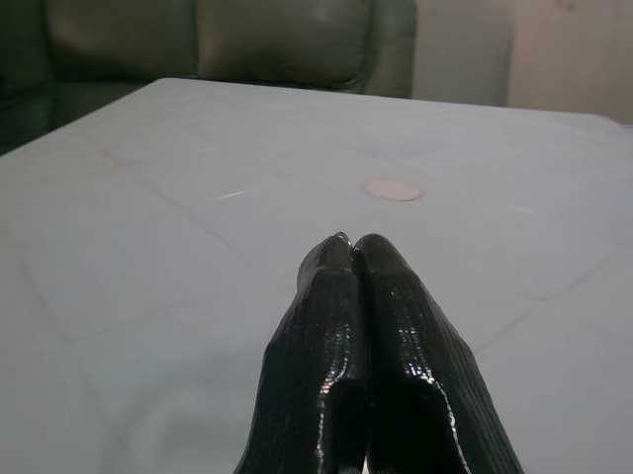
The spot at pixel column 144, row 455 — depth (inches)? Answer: That's 5.7 in.
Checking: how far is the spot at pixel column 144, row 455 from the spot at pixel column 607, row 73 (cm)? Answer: Somewhere around 112.5 cm.
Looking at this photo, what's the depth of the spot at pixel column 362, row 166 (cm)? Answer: I'd say 40.1 cm.
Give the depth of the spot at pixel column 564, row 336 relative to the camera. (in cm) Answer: I'd say 20.4 cm.
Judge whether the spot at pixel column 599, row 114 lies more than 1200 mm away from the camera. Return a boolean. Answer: False
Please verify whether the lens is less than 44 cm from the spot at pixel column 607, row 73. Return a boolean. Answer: False
